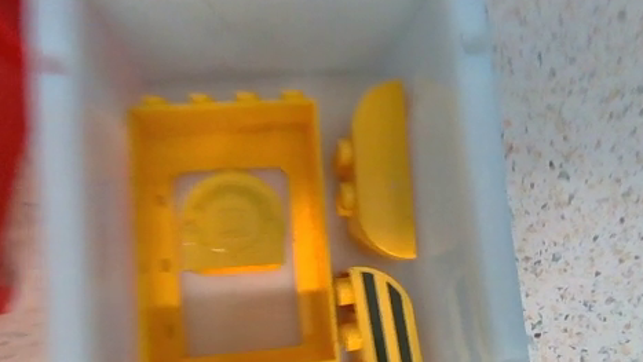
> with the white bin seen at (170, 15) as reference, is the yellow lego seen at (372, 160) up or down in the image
down
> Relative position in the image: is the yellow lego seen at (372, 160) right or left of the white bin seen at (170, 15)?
right
